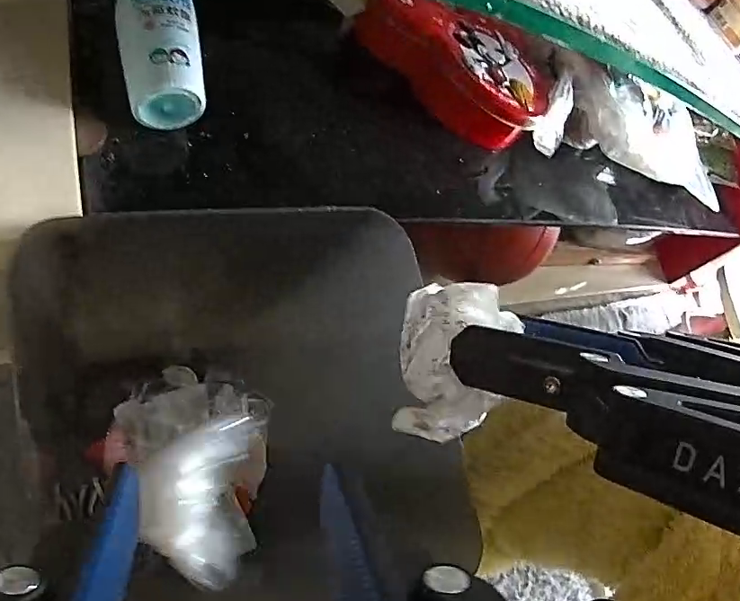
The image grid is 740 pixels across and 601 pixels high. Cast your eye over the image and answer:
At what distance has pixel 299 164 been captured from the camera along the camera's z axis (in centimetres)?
30.6

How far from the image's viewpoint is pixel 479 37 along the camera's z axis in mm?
391

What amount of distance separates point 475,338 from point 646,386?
5.8 cm

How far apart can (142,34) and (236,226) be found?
0.386ft

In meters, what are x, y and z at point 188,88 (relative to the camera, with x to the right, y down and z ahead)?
(-0.084, -0.106, 0.247)

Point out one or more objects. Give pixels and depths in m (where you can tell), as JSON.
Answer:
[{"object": "clear plastic wrap", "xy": [197, 487]}, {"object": "trash bin", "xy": [217, 289], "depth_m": 0.226}]

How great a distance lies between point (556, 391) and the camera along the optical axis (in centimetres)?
13.6

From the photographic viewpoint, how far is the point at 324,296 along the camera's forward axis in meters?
0.25

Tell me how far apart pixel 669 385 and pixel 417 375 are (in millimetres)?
84

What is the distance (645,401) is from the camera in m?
0.10

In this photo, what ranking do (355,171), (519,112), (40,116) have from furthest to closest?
(519,112) > (355,171) > (40,116)

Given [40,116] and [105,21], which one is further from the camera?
[105,21]

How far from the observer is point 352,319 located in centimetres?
25.4

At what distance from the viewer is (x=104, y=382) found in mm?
189

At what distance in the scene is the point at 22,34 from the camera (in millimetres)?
240

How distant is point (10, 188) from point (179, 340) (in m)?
0.11

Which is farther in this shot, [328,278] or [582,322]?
[582,322]

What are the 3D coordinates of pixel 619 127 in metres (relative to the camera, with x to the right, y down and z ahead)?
(0.221, -0.148, 0.429)
